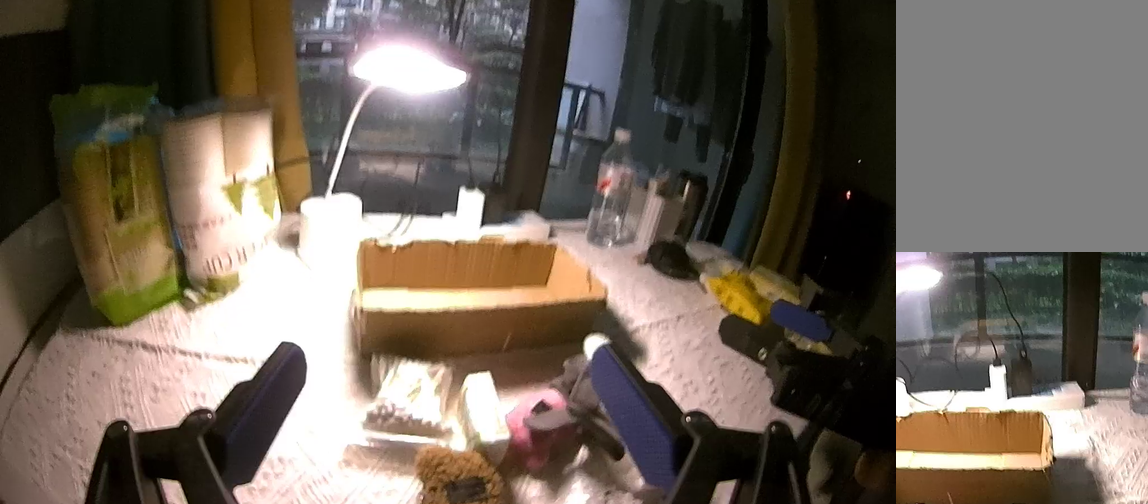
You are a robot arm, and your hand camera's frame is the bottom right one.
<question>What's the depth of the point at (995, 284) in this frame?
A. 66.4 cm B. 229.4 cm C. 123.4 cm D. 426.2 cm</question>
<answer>A</answer>
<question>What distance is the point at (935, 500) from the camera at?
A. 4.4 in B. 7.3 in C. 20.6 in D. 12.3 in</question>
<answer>D</answer>
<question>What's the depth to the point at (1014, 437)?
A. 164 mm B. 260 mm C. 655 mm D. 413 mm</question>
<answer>D</answer>
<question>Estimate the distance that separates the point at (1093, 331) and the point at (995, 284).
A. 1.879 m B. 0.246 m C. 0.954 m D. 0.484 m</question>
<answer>B</answer>
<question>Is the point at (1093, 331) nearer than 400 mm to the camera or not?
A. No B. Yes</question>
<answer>A</answer>
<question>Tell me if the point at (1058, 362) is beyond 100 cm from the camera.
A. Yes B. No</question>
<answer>B</answer>
